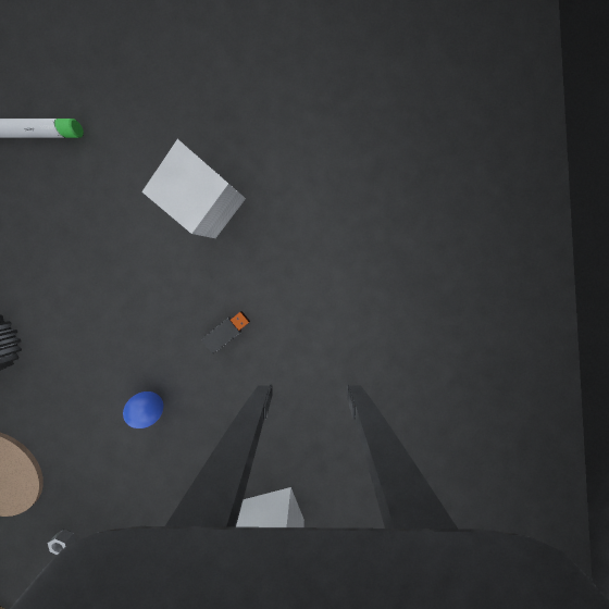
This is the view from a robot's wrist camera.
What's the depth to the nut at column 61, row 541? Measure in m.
0.266 m
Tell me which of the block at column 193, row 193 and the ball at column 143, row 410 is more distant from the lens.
the ball
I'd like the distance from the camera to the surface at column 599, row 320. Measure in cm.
19.4 cm
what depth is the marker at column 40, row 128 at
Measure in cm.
19.3 cm
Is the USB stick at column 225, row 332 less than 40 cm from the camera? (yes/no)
yes
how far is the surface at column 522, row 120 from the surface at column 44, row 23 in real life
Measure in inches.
14.4 in
